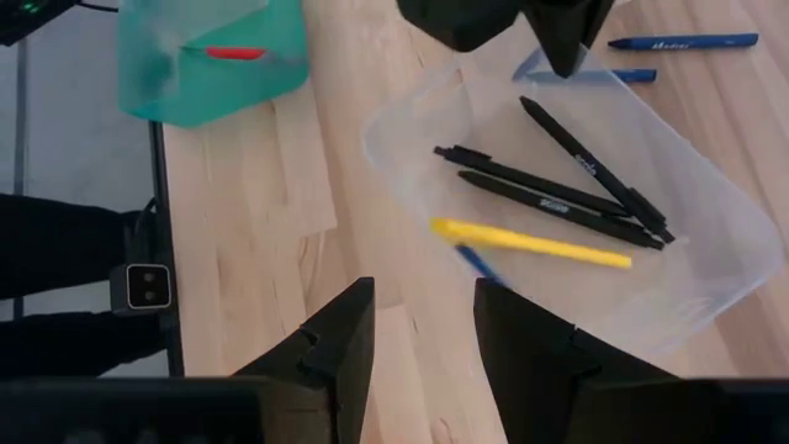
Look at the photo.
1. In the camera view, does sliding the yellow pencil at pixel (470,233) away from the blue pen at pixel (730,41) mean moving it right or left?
Left.
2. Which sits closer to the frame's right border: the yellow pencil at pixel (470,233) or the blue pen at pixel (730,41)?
The blue pen.
